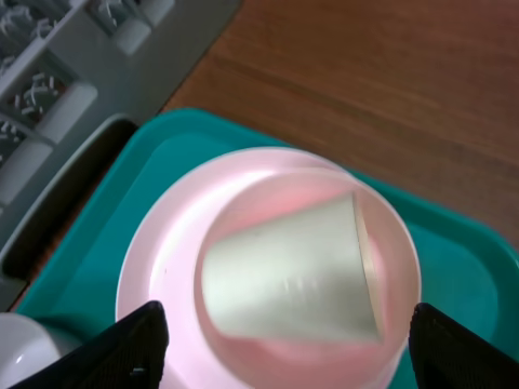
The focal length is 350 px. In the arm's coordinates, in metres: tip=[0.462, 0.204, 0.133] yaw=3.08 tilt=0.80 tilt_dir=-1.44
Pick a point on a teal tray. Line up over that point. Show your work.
Teal tray: at (478, 286)
Spot straight below the gripper: (314, 323)
Gap right in the image: about 0.092 m
Gap up in the image: about 0.022 m
Image right, in the arm's axes = (cos(yaw), sin(yaw)) = (cos(3.08), sin(3.08)) = (-0.998, 0.062)
Image up, in the arm's axes = (-sin(yaw), cos(yaw)) = (-0.062, -0.998)
Move = gap right * image right + gap up * image up = 0.092 * (-0.998, 0.062) + 0.022 * (-0.062, -0.998) = (-0.093, -0.016) m
Target = tip + move = (0.462, 0.204) + (-0.093, -0.016) = (0.369, 0.188) m
Distance to move = sqrt((-0.093)^2 + (-0.016)^2) = 0.094 m
Lined up already (within 0.02 m)? 0.094 >= 0.02, so no
